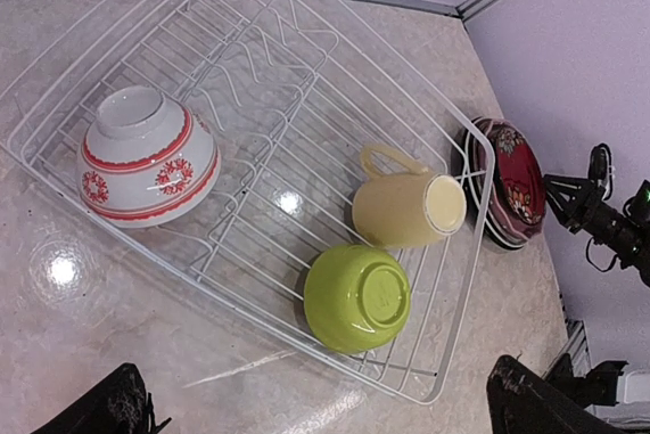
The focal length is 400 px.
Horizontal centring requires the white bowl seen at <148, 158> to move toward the right.
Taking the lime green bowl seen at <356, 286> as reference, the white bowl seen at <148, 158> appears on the left side in the photo.
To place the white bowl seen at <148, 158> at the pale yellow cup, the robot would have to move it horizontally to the right in the image.
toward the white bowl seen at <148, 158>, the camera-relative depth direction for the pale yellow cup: closer
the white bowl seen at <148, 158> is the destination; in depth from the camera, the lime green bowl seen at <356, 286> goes closer
